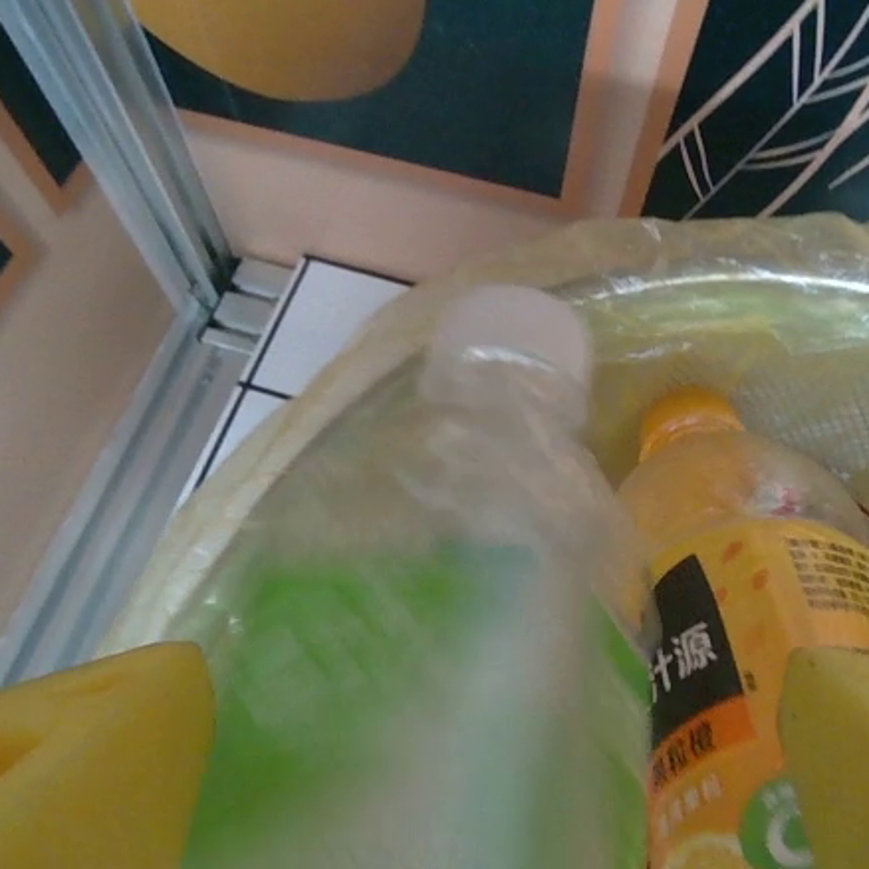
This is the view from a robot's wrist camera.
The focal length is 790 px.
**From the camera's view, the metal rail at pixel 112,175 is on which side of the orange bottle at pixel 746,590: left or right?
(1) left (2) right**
(1) left

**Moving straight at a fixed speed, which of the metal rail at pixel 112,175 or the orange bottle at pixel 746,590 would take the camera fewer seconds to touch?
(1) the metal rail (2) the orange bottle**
(2) the orange bottle

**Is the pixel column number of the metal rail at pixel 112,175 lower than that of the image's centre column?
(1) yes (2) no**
(1) yes

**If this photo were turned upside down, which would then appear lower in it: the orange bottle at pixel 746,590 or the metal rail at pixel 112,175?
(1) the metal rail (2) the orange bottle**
(1) the metal rail

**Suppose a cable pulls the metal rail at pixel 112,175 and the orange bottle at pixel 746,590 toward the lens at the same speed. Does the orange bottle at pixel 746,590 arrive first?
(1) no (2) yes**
(2) yes

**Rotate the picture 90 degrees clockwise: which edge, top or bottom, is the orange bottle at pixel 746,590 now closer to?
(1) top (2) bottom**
(2) bottom

